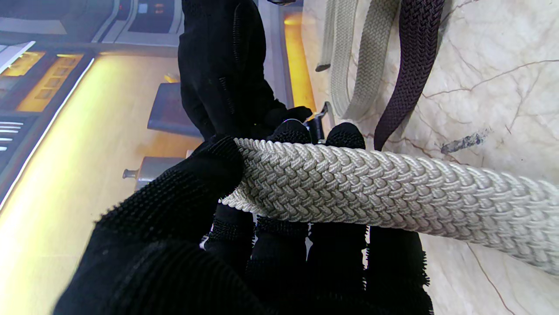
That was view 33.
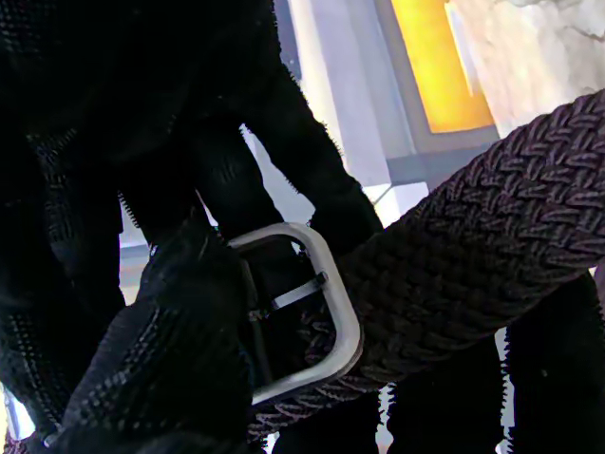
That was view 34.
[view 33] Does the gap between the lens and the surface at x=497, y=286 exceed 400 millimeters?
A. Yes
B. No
B. No
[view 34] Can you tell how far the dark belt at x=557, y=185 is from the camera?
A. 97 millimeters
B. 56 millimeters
A. 97 millimeters
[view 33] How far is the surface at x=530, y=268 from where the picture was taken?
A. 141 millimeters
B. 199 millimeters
A. 141 millimeters
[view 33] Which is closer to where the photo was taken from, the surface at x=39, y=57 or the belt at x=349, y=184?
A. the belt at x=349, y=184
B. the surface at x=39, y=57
A. the belt at x=349, y=184
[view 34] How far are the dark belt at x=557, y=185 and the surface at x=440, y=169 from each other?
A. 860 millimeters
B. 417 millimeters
B. 417 millimeters
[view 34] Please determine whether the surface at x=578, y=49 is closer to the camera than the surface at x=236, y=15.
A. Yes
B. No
B. No
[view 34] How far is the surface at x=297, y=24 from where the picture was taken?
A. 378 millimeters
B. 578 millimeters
B. 578 millimeters
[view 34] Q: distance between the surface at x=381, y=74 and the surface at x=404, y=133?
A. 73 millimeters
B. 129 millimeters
A. 73 millimeters
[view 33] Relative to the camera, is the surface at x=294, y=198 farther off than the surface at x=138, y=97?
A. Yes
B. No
B. No
